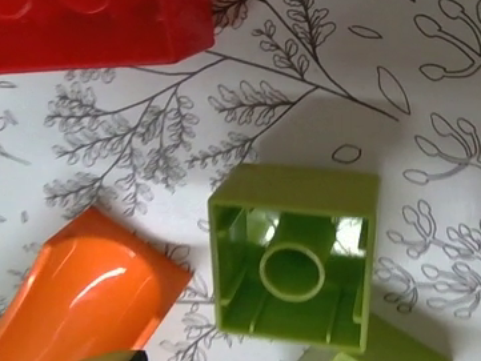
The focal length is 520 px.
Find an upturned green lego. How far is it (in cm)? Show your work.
Location: (289, 269)
Opposite edges: (282, 339), (296, 167)
Span in the image = √((296 - 282)² + (339 - 167)²) = 173 px
True span ≈ 3.6 cm
Depth = focal length × true span / span in the image = 520 × 3.6 / 173 = 10.8 cm
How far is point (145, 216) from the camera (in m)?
0.13
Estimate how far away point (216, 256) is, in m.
0.10
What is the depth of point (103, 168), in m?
0.13
